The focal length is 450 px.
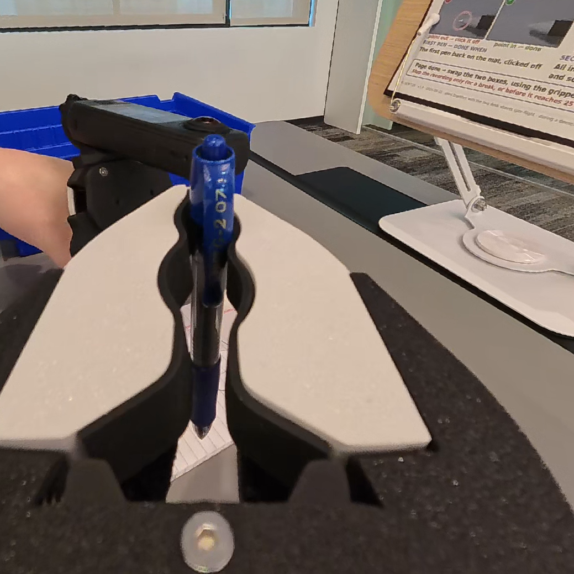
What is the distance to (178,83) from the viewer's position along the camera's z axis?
111.90 inches

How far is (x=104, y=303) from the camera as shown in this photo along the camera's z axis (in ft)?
0.266

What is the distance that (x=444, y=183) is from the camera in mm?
2729

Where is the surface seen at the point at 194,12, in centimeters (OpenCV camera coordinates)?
(-62.8, -184.9, 272.8)

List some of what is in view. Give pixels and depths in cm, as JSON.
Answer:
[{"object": "blue bin", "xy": [24, 132], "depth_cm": 50.2}, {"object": "white stand", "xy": [530, 252], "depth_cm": 49.3}, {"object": "blue pen", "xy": [211, 275], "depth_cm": 11.5}]

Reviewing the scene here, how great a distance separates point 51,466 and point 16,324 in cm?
2.9

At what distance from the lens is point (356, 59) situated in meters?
3.292

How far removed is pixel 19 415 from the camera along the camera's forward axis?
0.062 metres

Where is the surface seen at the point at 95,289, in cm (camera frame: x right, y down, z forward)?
(-3.8, 0.1, 8.3)

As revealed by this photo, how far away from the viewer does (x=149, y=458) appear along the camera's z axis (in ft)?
0.245

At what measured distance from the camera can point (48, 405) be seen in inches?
2.51

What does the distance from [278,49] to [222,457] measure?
3.442 meters

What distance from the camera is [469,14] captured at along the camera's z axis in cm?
41.0

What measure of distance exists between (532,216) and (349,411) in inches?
103.92
